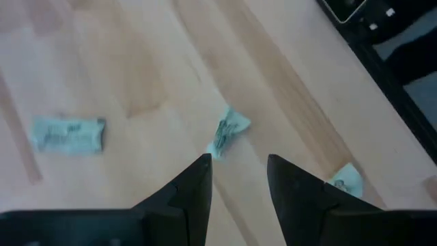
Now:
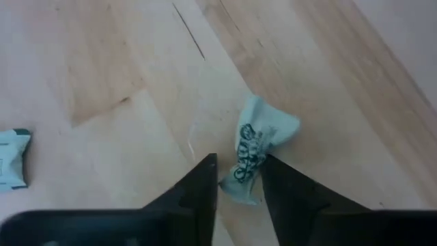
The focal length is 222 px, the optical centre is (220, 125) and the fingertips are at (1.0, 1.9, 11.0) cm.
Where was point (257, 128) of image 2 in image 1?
[228, 122]
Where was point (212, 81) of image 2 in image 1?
[205, 97]
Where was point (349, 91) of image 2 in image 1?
[279, 105]
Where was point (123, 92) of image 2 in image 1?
[156, 100]
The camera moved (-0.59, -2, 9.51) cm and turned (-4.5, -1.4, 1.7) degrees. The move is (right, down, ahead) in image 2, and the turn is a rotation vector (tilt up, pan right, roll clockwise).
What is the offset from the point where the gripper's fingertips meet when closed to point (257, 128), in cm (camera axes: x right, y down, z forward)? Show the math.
Same point in image 1: (228, 122)
Lens distortion: small
Without the rotation = (228, 122) rotated by (4.5, 1.4, -1.7) degrees = (233, 104)
Parallax in x = 233 − 257 = -24 px
Pixels from centre = 233 − 220 = 13 px
Depth = (focal length × move right − pixels from centre × move ahead) ÷ parallax = (222 × (-0.59) − 13 × 9.51) ÷ (-24) = (-130.98 − 123.63) ÷ (-24) = -254.61 ÷ (-24) = 10.6 cm
Right of the camera = (x − centre x) × depth ÷ focal length = (257 − 220) × 10.6 ÷ 222 = 1.8 cm
Down from the camera = (y − centre y) × depth ÷ focal length = (128 − 125) × 10.6 ÷ 222 = 0.1 cm
From the fingertips = (right, down, depth) − fingertips = (1.8, 0.1, 10.6) − (1.0, 1.9, 11.0) = (0.8, -1.8, -0.4) cm
Would the fingertips close on that exact spot? maybe
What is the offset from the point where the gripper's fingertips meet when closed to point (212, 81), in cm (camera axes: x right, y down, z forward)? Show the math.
Same point in image 1: (205, 97)
Lens distortion: small
Without the rotation = (205, 97) rotated by (4.5, 1.4, -1.7) degrees = (209, 80)
Parallax in x = 209 − 212 = -3 px, too small to triangulate
Depth ≈ 11.6 cm
Right of the camera = (x − centre x) × depth ÷ focal length = (212 − 220) × 11.6 ÷ 222 = -0.4 cm
Down from the camera = (y − centre y) × depth ÷ focal length = (81 − 125) × 11.6 ÷ 222 = -2.3 cm
From the fingertips = (right, down, depth) − fingertips = (-0.4, -2.3, 11.6) − (1.0, 1.9, 11.0) = (-1.4, -4.2, 0.6) cm
Would the fingertips close on that exact spot? no
